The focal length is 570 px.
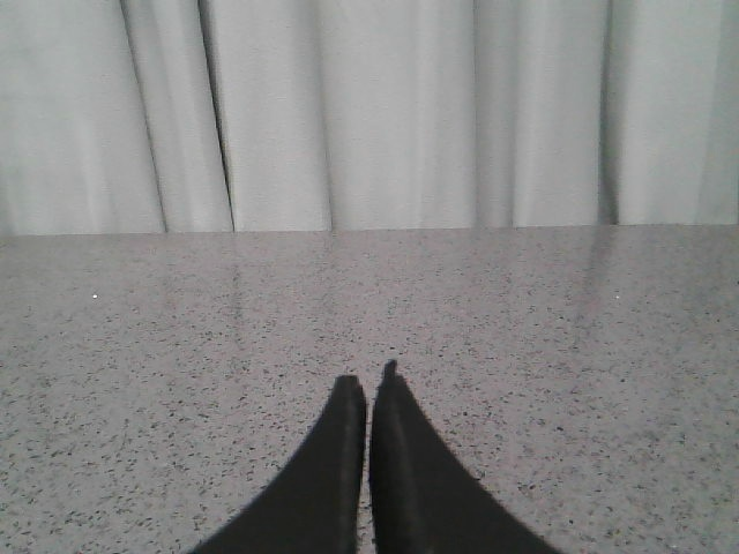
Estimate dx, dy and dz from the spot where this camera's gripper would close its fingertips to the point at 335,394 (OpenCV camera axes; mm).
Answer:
(-6, -8, -15)

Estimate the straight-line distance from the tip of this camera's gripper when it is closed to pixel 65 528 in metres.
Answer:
0.18

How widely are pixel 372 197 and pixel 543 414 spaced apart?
376mm

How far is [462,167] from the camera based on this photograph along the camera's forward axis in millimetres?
596

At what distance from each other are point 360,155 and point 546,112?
19.7cm

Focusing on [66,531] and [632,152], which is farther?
[632,152]

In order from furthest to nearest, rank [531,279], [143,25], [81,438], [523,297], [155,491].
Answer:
[143,25], [531,279], [523,297], [81,438], [155,491]

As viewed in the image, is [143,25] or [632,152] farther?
[632,152]

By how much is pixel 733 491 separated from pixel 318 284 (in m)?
0.31

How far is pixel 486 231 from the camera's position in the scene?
1.974 ft

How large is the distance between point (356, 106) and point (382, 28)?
0.267 feet

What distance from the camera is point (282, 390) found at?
317 millimetres

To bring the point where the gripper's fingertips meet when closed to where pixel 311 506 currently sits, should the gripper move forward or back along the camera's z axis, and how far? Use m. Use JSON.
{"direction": "back", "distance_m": 0.047}

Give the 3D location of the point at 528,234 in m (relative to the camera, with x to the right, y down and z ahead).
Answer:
(0.163, -0.020, 0.586)

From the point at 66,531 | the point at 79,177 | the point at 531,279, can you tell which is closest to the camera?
the point at 66,531

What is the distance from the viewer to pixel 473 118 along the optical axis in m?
0.58

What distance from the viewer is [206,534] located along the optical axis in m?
0.22

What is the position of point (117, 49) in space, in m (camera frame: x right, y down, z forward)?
(-0.245, -0.199, 0.558)

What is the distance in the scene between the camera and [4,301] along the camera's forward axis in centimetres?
45.0

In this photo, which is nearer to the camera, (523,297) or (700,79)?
(523,297)

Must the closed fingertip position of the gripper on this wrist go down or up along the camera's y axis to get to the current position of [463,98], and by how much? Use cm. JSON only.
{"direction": "up", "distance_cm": 18.9}

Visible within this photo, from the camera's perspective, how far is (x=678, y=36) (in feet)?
1.82

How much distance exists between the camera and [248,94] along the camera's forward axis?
0.57m

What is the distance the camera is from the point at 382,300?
0.43m

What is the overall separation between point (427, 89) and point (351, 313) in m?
0.26

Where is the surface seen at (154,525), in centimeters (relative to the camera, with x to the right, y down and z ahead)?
(-8.5, 10.8, 22.7)

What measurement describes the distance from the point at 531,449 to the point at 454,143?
0.38 metres
